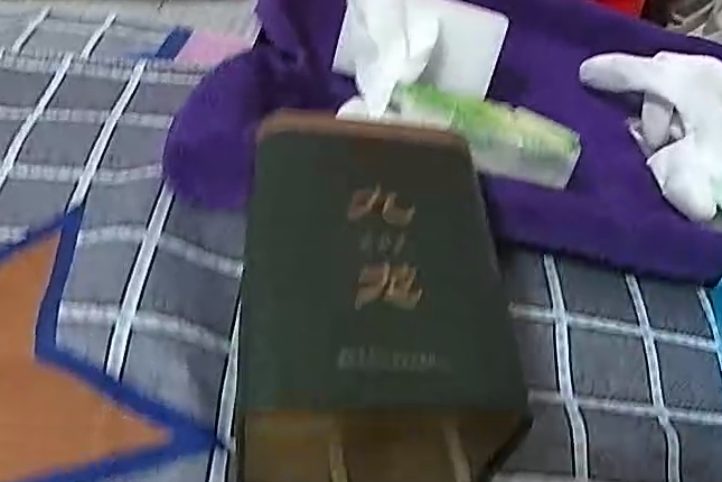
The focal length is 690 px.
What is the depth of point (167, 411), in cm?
21.8
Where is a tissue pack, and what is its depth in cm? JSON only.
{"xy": [420, 58], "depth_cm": 31.5}
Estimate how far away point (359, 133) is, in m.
0.23
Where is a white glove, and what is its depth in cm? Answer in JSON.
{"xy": [700, 114], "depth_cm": 34.1}
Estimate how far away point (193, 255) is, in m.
0.26
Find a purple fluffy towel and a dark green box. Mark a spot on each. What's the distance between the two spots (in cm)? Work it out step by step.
Purple fluffy towel: at (532, 58), depth ≈ 40.3 cm
Dark green box: at (375, 305), depth ≈ 18.9 cm
Gap in the image plane ≈ 19.0 cm
Depth gap = 40.3 - 18.9 = 21.4 cm
Total distance = √(gap in the image plane² + depth gap²) = √(19.0² + 21.4²) = 28.6 cm
